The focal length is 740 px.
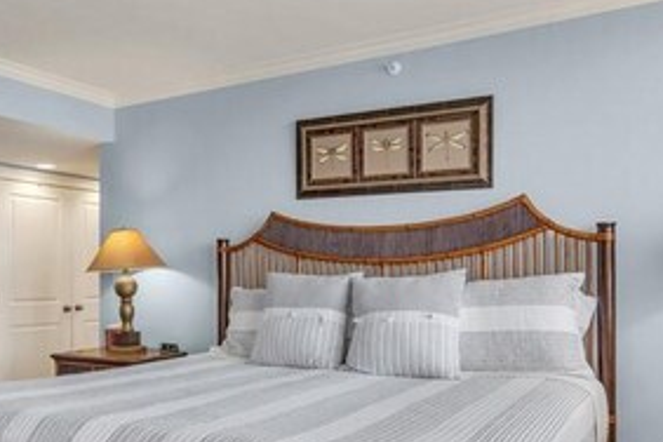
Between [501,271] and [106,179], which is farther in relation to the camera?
[106,179]

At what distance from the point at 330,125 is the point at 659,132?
1.61m

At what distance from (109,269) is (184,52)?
53.1 inches

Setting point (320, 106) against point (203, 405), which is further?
point (320, 106)

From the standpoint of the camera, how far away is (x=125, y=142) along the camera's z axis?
4.97m

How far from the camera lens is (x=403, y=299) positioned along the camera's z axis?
3300 millimetres

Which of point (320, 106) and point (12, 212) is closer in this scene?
point (320, 106)

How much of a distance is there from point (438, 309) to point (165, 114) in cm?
247

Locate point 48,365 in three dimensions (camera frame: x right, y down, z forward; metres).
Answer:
(-2.43, 1.24, 5.99)

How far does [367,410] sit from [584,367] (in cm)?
131

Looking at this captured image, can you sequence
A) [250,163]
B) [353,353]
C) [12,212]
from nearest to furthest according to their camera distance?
[353,353]
[250,163]
[12,212]

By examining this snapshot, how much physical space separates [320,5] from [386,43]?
630 millimetres

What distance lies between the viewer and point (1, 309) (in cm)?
560

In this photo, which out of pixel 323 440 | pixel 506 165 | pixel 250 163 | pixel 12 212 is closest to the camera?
pixel 323 440

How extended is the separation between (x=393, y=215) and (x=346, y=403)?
182 cm

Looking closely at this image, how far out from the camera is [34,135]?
183 inches

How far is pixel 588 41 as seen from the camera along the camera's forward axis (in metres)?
3.67

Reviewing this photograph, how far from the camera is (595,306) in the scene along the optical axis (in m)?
3.44

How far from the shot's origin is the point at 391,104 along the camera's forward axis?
162 inches

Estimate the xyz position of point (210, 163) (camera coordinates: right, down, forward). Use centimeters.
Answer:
(-77, -36, 461)

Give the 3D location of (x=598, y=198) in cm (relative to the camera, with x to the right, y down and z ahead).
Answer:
(119, -9, 359)

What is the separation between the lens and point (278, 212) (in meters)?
4.34

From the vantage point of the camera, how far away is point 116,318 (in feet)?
16.0
